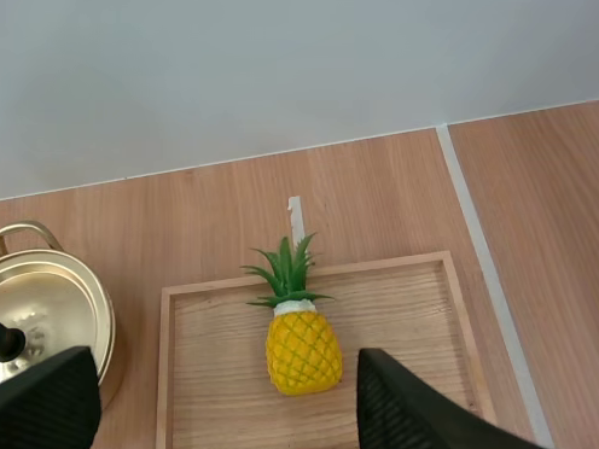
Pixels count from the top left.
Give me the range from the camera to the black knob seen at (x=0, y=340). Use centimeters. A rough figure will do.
34 centimeters
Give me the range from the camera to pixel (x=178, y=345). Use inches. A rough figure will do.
16 inches
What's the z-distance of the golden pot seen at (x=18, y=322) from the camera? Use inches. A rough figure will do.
14 inches
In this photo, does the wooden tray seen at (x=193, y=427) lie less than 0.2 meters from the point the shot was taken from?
no
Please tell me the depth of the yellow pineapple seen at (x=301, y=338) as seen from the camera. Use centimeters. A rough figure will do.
35 centimeters
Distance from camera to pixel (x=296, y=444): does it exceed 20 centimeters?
yes
